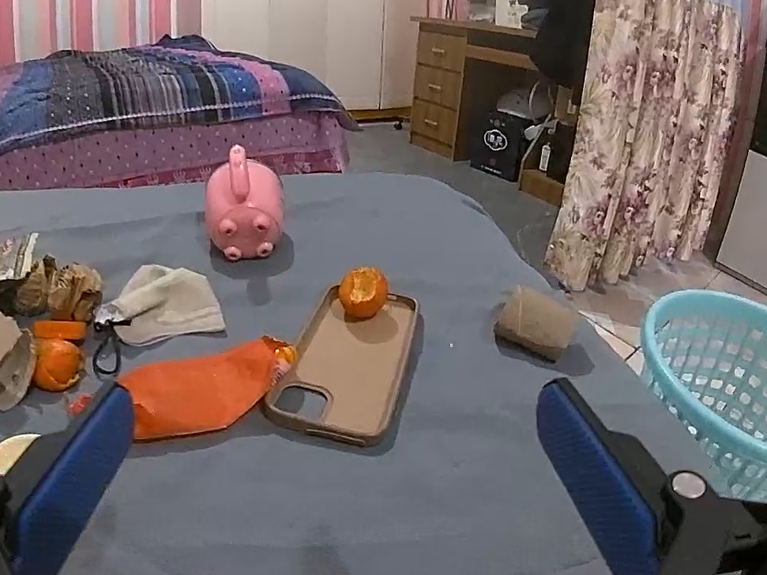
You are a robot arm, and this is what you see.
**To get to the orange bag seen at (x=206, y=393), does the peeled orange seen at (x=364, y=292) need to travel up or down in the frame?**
Down.

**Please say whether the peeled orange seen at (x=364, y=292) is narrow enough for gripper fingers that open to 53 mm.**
Yes.

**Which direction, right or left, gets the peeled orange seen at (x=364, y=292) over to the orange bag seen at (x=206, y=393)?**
Left.

